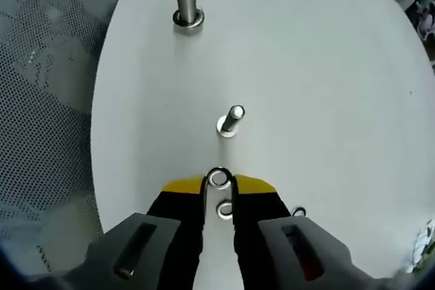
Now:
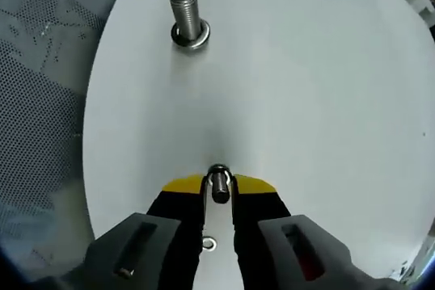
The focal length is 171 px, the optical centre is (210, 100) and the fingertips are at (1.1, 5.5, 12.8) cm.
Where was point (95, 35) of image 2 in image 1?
[98, 38]
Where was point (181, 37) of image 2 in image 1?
[181, 20]
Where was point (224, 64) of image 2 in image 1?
[218, 51]
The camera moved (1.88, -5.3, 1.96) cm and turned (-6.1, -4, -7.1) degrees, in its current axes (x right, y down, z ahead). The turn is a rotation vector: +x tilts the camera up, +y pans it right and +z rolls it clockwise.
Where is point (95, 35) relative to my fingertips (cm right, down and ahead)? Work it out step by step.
In image 1: (98, 38)
Lens distortion: too large to triangulate
Estimated depth: about 18.6 cm
Right of the camera: about -16.1 cm
Down from the camera: about -9.1 cm
From the fingertips = (right, down, depth) - fingertips = (-16.1, -9.1, 18.6) - (1.1, 5.5, 12.8) = (-17.2, -14.6, 5.8) cm
Between the fingers? no
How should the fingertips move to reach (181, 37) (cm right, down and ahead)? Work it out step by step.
In image 1: (181, 20)
Lens distortion: too large to triangulate
Estimated depth: about 14.8 cm
Right of the camera: about -2.7 cm
Down from the camera: about -5.8 cm
From the fingertips = (right, down, depth) - fingertips = (-2.7, -5.8, 14.8) - (1.1, 5.5, 12.8) = (-3.8, -11.3, 2.0) cm
Between the fingers? no
